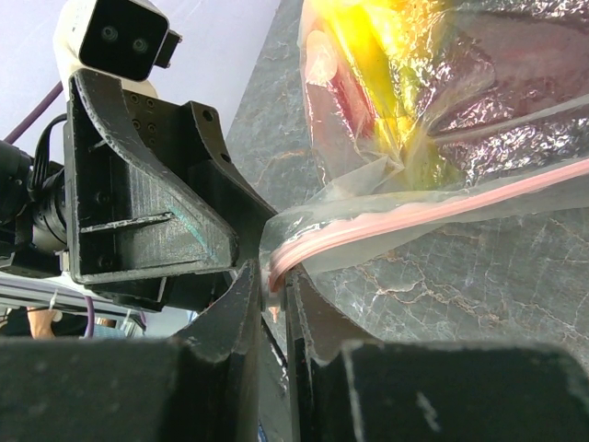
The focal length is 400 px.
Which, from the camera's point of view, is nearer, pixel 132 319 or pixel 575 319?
pixel 575 319

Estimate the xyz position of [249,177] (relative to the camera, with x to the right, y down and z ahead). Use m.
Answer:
(-0.061, -0.060, 0.543)

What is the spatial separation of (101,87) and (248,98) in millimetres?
477

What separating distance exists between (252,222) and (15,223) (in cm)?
16.7

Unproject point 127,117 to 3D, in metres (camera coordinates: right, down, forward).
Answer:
(-0.077, -0.048, 0.180)

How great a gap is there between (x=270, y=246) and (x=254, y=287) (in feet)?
0.12

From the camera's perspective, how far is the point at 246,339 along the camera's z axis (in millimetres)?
82

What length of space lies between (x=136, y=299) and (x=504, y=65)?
40.3cm

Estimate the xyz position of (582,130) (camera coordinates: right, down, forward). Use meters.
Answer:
(0.138, -0.044, 0.196)

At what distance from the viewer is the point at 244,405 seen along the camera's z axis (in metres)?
0.08

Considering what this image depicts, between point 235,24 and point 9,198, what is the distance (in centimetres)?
57.3

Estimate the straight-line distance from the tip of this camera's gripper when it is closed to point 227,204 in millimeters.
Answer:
60

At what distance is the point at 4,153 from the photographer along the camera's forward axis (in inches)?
8.77

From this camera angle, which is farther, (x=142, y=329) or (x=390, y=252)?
(x=142, y=329)

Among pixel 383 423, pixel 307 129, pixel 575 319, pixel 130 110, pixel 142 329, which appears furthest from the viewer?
pixel 142 329

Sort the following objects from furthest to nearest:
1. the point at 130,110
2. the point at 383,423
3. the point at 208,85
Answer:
the point at 208,85 > the point at 130,110 > the point at 383,423

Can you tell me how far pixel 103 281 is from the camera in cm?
17.0

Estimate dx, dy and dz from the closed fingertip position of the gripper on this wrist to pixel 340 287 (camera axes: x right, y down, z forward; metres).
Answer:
(0.043, 0.036, 0.168)

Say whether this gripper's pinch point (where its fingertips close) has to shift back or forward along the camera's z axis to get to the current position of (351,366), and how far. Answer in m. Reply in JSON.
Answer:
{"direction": "back", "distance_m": 0.110}

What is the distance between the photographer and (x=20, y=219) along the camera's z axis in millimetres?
242

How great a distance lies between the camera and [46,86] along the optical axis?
0.62 meters

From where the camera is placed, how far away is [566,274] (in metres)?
0.18

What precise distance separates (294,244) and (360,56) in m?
0.16

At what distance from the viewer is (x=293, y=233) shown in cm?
14.1

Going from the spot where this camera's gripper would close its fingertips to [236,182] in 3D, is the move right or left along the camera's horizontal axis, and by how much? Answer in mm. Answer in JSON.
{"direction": "left", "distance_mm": 22}

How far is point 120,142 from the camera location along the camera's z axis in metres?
0.17
